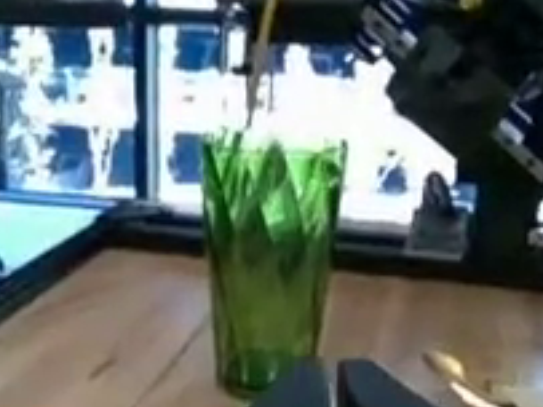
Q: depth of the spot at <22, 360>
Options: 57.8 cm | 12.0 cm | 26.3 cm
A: 57.8 cm
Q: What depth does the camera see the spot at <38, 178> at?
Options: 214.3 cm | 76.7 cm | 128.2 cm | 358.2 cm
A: 358.2 cm
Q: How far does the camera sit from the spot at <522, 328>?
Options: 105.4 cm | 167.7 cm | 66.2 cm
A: 66.2 cm
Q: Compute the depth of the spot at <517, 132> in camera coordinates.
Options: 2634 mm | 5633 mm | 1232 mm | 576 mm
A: 576 mm
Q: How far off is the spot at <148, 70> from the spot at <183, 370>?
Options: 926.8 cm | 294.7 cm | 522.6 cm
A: 294.7 cm
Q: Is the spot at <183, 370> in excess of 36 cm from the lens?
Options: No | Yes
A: Yes
